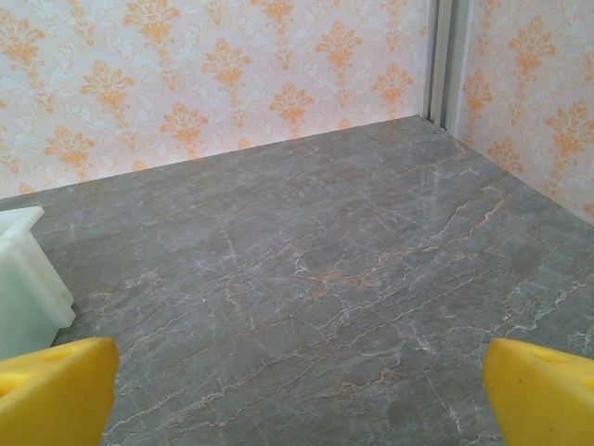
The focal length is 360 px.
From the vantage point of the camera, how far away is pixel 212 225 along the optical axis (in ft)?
1.10

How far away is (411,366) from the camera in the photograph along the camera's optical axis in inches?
7.82

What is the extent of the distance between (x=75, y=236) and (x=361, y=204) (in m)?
0.27

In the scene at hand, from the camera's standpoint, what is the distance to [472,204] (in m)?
0.31

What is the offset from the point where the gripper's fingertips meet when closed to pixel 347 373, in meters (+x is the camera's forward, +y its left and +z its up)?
(0.106, -0.025, -0.049)

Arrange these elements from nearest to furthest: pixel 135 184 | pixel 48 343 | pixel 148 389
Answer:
pixel 148 389 → pixel 48 343 → pixel 135 184

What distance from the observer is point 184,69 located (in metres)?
0.43

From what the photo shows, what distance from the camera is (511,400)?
8.3cm

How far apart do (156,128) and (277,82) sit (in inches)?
6.49

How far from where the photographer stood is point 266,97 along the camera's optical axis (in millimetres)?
471

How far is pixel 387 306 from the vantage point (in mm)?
234

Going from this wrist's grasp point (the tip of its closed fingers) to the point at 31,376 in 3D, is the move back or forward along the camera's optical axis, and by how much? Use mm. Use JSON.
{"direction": "back", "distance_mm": 23}

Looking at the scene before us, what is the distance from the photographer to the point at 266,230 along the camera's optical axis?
318 millimetres

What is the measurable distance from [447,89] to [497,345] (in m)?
0.47

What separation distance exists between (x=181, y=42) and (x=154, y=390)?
0.37 metres

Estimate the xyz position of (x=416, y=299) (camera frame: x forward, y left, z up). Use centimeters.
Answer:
(23.6, -7.5, -5.2)

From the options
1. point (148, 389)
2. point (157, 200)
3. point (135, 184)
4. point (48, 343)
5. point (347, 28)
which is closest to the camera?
point (148, 389)

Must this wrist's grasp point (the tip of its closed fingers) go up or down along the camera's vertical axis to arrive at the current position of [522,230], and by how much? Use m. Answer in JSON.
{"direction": "up", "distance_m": 0.027}

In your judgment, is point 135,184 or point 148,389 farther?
point 135,184

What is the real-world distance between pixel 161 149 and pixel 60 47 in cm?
14.8

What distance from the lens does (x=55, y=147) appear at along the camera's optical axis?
44.4cm

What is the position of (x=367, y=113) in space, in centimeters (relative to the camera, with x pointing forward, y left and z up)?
(51.1, -9.3, 15.0)

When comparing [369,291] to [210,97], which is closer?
[369,291]

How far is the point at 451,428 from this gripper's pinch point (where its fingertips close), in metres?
0.12

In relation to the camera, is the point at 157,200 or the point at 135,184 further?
the point at 135,184

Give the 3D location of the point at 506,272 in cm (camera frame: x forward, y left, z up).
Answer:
(24.6, -14.0, -3.6)

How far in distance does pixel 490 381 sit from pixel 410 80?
48.2cm
